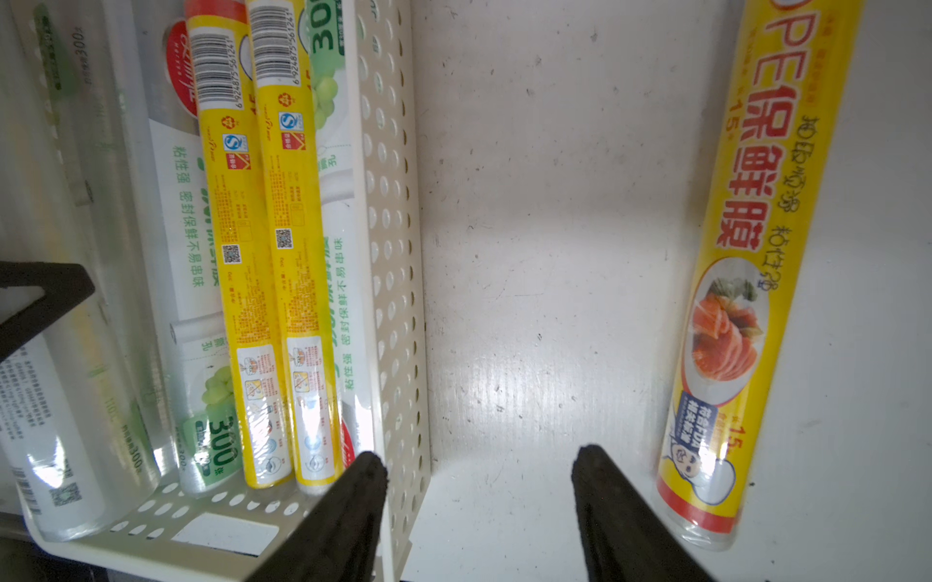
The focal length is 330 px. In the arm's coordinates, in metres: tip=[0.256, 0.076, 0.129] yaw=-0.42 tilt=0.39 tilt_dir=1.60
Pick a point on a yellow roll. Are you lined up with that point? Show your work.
Yellow roll: at (746, 251)
Where the gripper would land: (509, 348)
Error right in the picture ~ 0.109 m
Error up in the picture ~ 0.061 m
Picture right, in the arm's axes = (cos(yaw), sin(yaw)) = (cos(-0.42), sin(-0.42)) = (0.913, -0.408)
Picture up, in the arm's axes = (-sin(yaw), cos(yaw)) = (0.408, 0.913)
Move = error right * picture right + error up * picture up = 0.109 * (0.913, -0.408) + 0.061 * (0.408, 0.913) = (0.124, 0.011) m
Goal = tip + move = (0.256, 0.076) + (0.124, 0.011) = (0.380, 0.087) m
Length of the move = sqrt(0.124**2 + 0.011**2) = 0.124 m
Lined up (within 0.02 m)? 0.124 >= 0.02, so no
